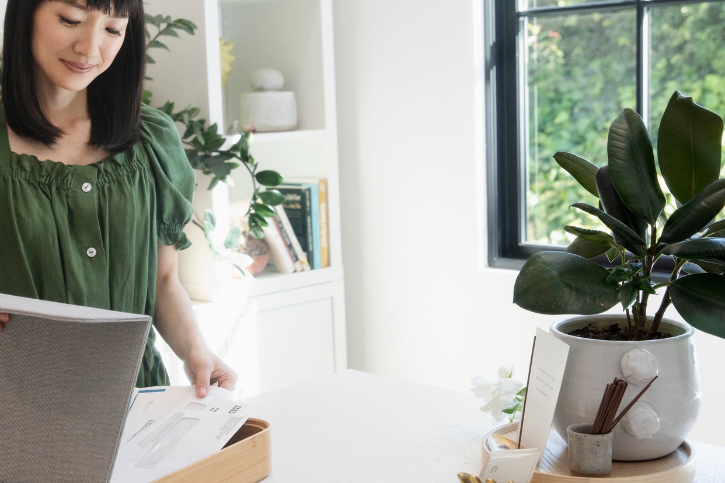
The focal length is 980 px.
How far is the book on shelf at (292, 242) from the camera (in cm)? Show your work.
Edge pixels: (275, 205), (306, 270)
Physical size ≈ 20.8 cm
Apparent size = √((306 - 275)² + (270 - 205)²) = 72 px
Depth = focal length · physical size / apparent size = 980 · 20.8 / 72 = 283.1 cm
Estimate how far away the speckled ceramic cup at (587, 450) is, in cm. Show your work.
Edge pixels: (589, 424), (590, 476)
Physical size ≈ 6.2 cm
Apparent size = √((590 - 589)² + (476 - 424)²) = 52 px
Depth = focal length · physical size / apparent size = 980 · 6.2 / 52 = 116.8 cm
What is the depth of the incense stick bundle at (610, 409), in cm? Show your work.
Edge pixels: (620, 378), (600, 434)
Physical size ≈ 6.9 cm
Apparent size = √((620 - 600)² + (434 - 378)²) = 59 px
Depth = focal length · physical size / apparent size = 980 · 6.9 / 59 = 114.6 cm
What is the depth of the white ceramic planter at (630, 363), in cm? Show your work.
Edge pixels: (558, 398), (701, 398)
Physical size ≈ 17.2 cm
Apparent size = 701 - 558 = 143 px
Depth = focal length · physical size / apparent size = 980 · 17.2 / 143 = 117.9 cm
